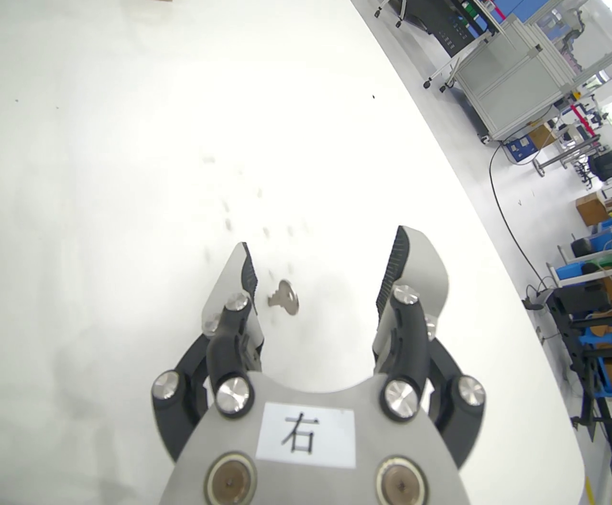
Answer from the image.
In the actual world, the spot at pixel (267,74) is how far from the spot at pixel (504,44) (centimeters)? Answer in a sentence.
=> A straight line from the spot at pixel (267,74) to the spot at pixel (504,44) would be 334.4cm long.
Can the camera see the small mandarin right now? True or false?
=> False.
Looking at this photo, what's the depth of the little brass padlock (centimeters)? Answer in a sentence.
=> No little brass padlock in view, so I can't say.
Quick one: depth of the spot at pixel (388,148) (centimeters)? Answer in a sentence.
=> The camera sees the spot at pixel (388,148) at a depth of 25.2cm.
